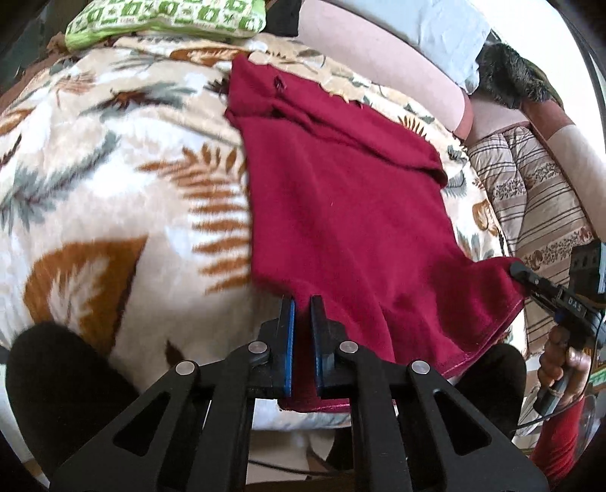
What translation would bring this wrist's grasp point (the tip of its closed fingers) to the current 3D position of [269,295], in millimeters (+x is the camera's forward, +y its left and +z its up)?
(51, 24, -2)

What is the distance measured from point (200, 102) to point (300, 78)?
0.21 metres

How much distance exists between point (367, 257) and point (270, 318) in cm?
11.9

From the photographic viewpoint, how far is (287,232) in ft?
0.66

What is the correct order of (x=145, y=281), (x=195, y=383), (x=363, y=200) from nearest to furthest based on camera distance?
(x=195, y=383) → (x=145, y=281) → (x=363, y=200)

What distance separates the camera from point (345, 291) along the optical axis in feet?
0.58

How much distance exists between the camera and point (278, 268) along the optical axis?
0.18 m

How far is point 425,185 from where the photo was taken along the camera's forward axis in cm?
35.6

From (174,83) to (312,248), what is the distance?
322mm

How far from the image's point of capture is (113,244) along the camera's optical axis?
0.14 m

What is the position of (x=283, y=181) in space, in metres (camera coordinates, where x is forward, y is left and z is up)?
(0.221, 0.016, 0.064)

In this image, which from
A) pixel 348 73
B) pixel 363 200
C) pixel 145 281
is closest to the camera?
pixel 145 281

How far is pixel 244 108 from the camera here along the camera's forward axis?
0.24 m

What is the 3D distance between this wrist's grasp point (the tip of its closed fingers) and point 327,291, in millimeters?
52

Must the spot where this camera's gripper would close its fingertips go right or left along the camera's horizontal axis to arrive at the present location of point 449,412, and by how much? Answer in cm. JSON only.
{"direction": "right", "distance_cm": 4.9}

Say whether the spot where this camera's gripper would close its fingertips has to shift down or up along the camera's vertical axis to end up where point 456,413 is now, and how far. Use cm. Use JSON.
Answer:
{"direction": "down", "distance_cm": 1.7}

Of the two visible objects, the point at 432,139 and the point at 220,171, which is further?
the point at 432,139

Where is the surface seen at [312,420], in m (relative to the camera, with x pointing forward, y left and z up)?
(0.172, -0.012, -0.159)

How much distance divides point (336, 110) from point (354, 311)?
313 mm

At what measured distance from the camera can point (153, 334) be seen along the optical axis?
138 mm

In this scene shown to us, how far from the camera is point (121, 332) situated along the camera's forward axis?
0.419ft

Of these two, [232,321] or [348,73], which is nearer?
[232,321]

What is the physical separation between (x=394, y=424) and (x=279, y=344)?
5.6 cm

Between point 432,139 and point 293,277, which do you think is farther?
point 432,139

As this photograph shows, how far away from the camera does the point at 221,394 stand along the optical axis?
6.1 cm

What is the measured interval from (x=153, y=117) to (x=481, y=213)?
27.15 inches

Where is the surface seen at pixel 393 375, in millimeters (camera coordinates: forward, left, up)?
(71, -34, -47)
